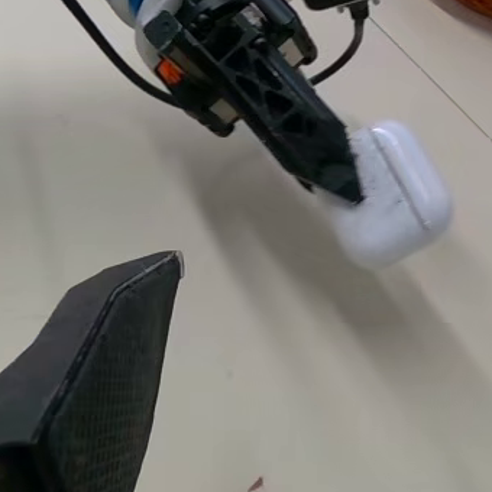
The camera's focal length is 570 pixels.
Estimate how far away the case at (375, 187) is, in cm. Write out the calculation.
Real size ≈ 4.7 cm
Edges: (350, 147), (415, 251)
Size in pixels = √((415 − 350)² + (251 − 147)²) = 123 px
Distance from the camera = focal length × real size / size in pixels = 570 × 4.7 / 123 = 21.8 cm
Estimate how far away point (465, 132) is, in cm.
38.5
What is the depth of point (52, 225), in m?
0.277
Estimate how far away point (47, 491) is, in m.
0.058
